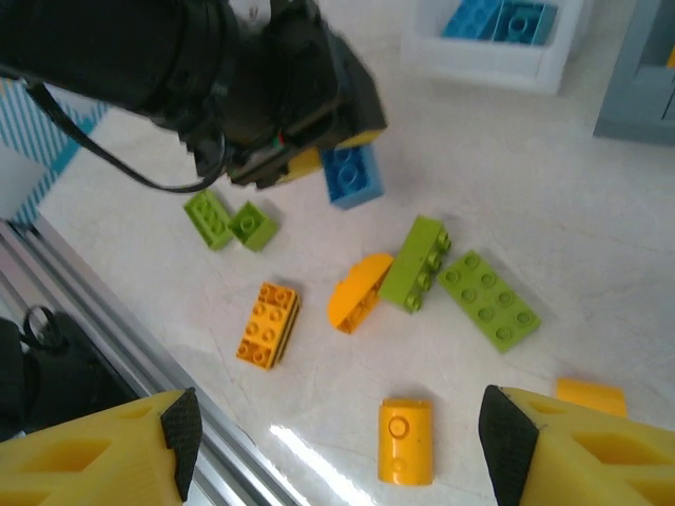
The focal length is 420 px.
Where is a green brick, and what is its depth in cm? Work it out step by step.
Pixel: (502, 316)
Endpoints: (455, 263), (522, 338)
Size in pixels = √((522 - 455)² + (338 - 263)²) = 101 px
Actual size ≈ 6.2 cm
Depth = focal length · actual size / size in pixels = 420 · 6.2 / 101 = 25.8 cm
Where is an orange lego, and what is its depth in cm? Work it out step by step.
Pixel: (354, 297)
Endpoints: (332, 324), (390, 255)
Size in pixels = √((390 - 332)² + (324 - 255)²) = 90 px
Actual size ≈ 6.2 cm
Depth = focal length · actual size / size in pixels = 420 · 6.2 / 90 = 28.9 cm
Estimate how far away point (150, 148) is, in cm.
47.3
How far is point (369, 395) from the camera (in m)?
0.29
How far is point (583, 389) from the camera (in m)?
0.22
